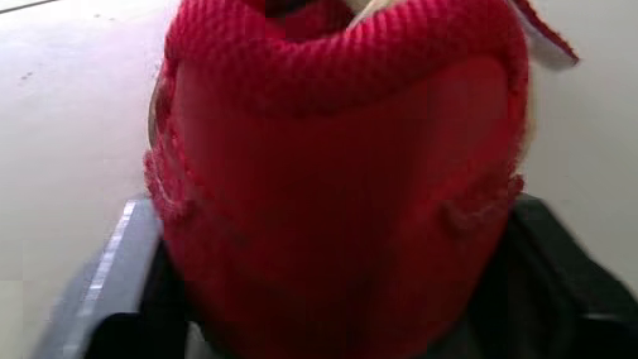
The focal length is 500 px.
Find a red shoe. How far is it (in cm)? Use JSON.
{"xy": [334, 182], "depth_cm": 5.7}
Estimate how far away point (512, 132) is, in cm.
6.3
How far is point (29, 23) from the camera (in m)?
0.162
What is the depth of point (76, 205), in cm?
10.8
